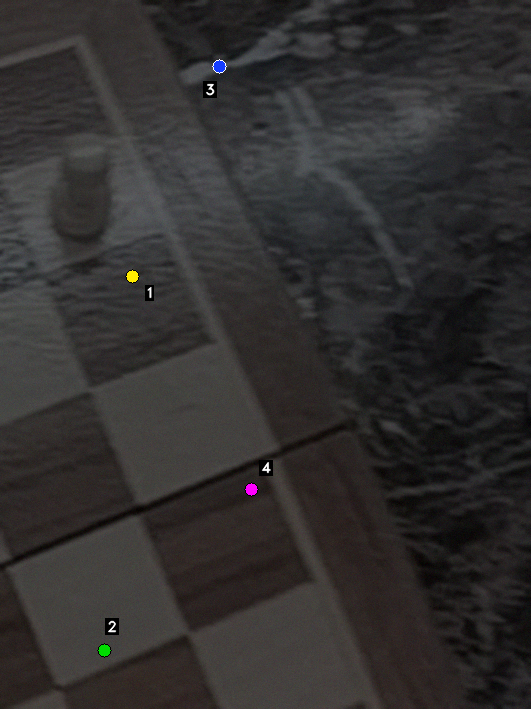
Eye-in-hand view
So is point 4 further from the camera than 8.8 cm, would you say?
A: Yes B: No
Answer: A: Yes
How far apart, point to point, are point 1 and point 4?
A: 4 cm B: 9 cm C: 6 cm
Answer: C: 6 cm
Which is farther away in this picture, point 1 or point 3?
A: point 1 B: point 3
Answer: B: point 3
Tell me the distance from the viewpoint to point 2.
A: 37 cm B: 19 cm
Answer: B: 19 cm
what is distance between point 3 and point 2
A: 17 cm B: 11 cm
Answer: A: 17 cm
